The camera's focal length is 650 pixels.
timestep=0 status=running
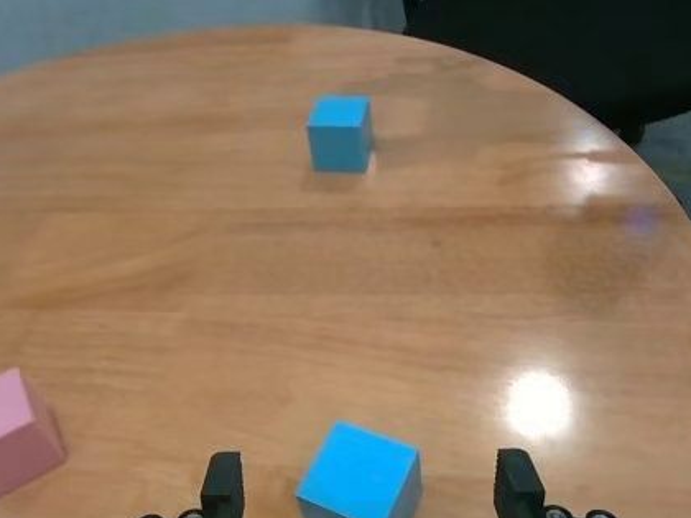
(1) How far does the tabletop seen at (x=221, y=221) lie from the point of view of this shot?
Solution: Roughly 34.4 centimeters from the viewpoint.
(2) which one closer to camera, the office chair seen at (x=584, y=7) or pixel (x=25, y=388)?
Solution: Going with pixel (x=25, y=388).
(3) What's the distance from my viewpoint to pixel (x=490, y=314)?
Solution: Its depth is about 27.6 centimeters.
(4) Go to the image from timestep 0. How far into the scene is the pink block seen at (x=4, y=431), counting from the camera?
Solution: 22.3 centimeters from the camera.
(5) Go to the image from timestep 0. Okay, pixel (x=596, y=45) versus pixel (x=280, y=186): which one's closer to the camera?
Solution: Pixel (x=280, y=186), by the look of it.
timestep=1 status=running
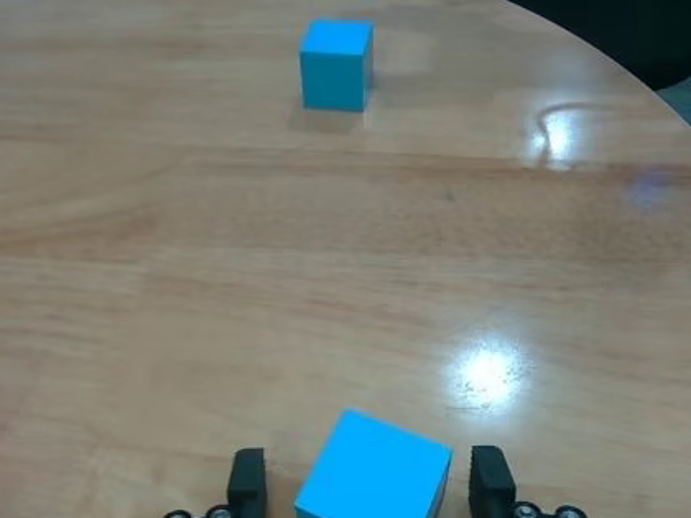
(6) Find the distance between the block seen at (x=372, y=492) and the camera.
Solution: Roughly 14.7 centimeters.
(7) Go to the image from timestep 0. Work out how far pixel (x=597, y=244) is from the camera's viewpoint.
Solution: About 30.0 centimeters from the camera.
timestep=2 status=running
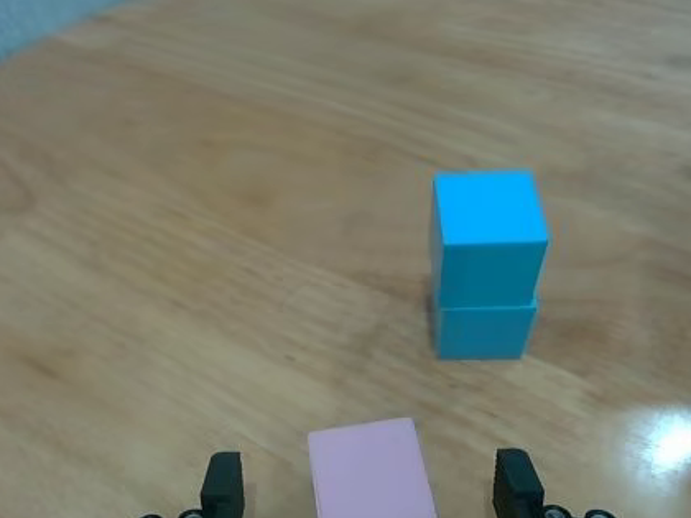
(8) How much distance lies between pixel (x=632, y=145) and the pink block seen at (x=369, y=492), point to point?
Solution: Straight line: 21.1 centimeters.
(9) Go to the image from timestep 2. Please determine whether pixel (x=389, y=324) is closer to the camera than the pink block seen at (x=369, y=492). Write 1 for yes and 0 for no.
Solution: 0
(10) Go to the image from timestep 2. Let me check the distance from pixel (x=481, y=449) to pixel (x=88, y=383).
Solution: Around 13.6 centimeters.
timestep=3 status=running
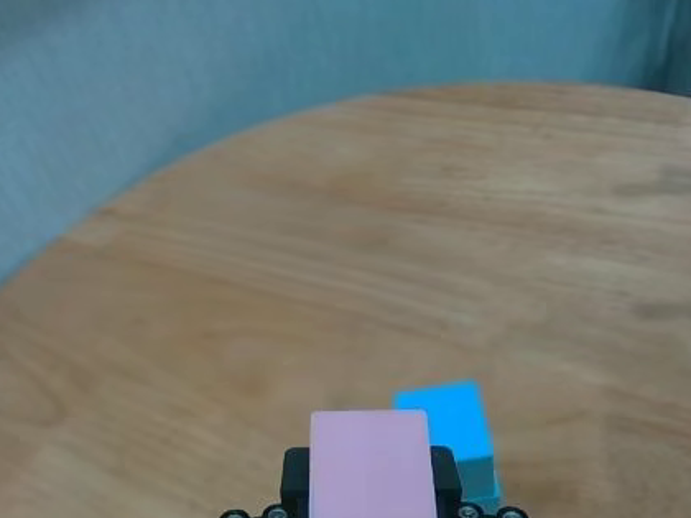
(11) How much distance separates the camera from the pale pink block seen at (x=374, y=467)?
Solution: The pale pink block seen at (x=374, y=467) sits about 15.1 centimeters away.
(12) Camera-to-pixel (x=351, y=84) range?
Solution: Depth: 59.1 centimeters.
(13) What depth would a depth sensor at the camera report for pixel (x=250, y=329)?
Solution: I'd say 33.5 centimeters.
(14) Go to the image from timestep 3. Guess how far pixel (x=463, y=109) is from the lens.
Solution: Close to 43.9 centimeters.
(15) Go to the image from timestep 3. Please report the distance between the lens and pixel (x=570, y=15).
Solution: About 87.5 centimeters.
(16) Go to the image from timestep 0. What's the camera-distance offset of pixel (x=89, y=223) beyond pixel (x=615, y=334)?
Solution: Pixel (x=89, y=223) is farther by 9.4 centimeters.
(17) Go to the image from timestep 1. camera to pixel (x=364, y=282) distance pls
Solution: It's about 23.6 centimeters away.
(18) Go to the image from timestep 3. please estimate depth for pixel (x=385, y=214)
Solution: Approximately 38.0 centimeters.
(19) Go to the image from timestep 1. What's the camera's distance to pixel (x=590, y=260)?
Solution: Close to 24.0 centimeters.
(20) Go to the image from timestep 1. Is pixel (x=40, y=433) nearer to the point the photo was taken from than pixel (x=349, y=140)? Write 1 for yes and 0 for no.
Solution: 1
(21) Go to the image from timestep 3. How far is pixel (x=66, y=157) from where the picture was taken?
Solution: Pixel (x=66, y=157) sits about 40.5 centimeters away.
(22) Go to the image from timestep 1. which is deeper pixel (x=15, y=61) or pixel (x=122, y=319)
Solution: Pixel (x=15, y=61) is the farther one.
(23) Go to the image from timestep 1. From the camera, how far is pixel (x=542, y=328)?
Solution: It's 22.0 centimeters away.
